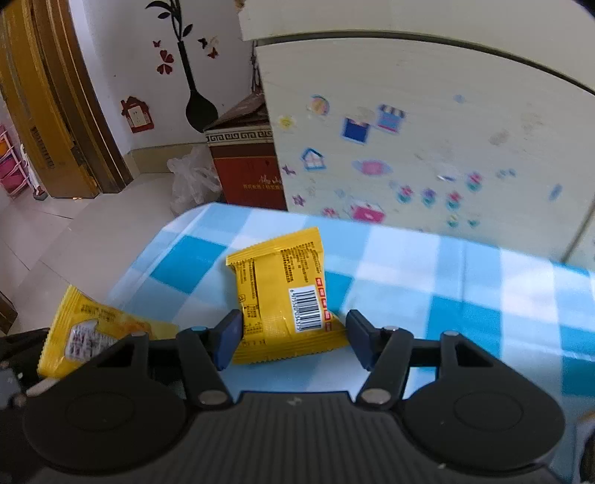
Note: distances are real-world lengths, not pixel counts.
Distance (the point at column 461, row 150, the point at column 140, row 211): 37.5in.
the point at column 461, row 150 camera depth: 5.9in.
the point at column 140, row 211 distance to camera: 33.3in.
the point at column 338, row 131 z-depth: 7.0in.
foreground pick, the point at column 478, row 340 vs the point at column 485, row 83: The point at column 485, row 83.
camera range to the point at column 75, row 202: 42.7in.
the point at column 276, row 373 z distance from camera: 5.6in.
Euclidean distance the point at column 485, row 83 to the point at column 338, row 131: 4.2in.
